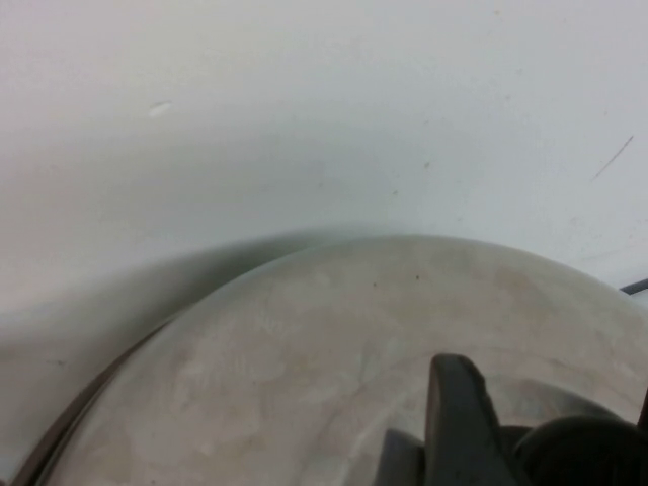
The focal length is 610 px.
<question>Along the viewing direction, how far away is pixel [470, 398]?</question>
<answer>It's 94mm away.</answer>
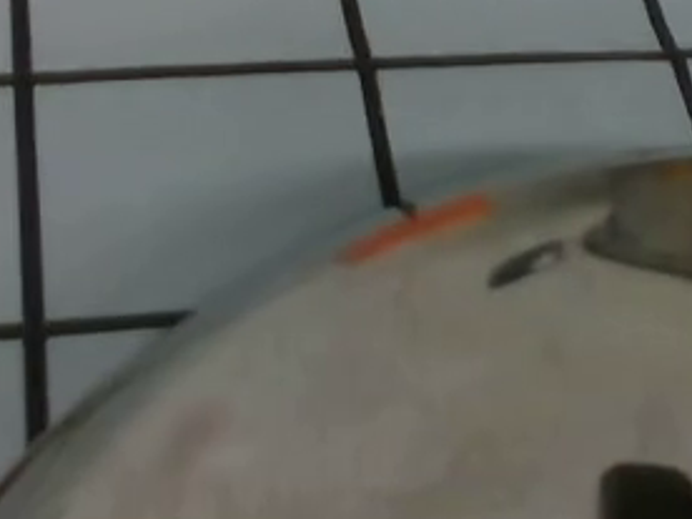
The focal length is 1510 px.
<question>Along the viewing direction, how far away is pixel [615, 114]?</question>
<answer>It's 217mm away.</answer>
